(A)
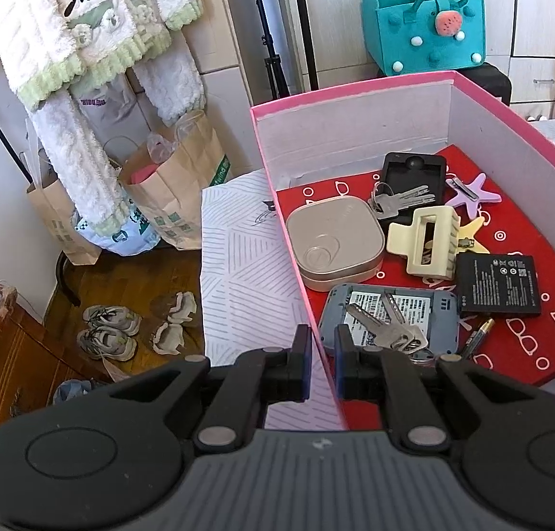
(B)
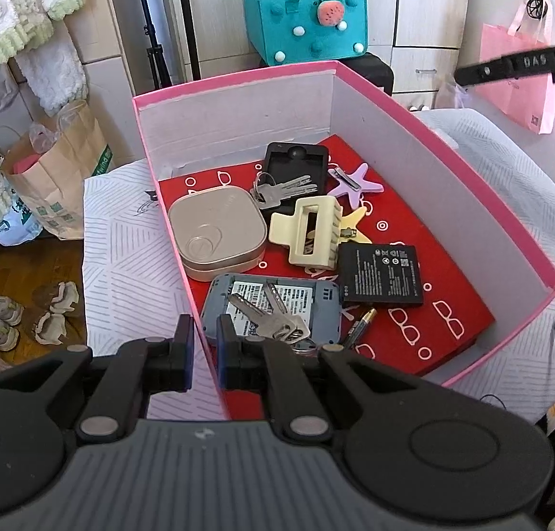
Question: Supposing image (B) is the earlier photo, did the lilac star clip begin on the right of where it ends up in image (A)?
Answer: no

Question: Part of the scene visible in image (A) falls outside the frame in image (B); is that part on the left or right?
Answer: left

